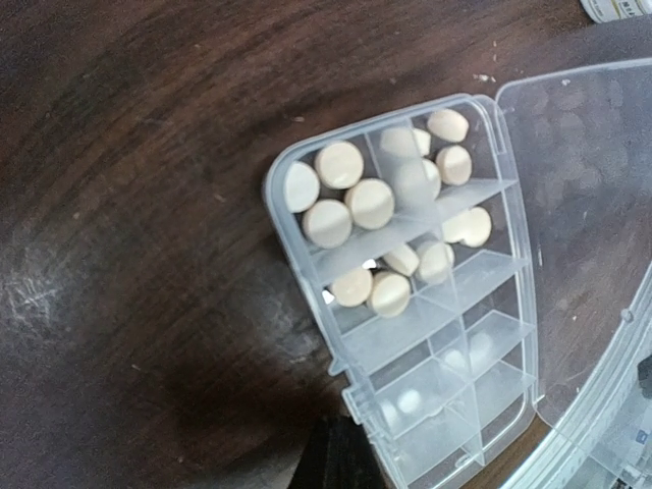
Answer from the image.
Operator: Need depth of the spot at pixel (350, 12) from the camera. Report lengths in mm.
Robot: About 77 mm.
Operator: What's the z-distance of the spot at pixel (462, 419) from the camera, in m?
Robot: It's 0.095 m away.
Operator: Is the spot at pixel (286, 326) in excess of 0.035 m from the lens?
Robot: yes
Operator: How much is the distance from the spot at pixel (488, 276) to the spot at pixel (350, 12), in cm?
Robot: My estimate is 8.3 cm.
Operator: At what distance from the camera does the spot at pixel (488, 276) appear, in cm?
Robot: Estimated at 9.1 cm.
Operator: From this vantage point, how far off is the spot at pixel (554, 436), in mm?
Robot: That's 173 mm.
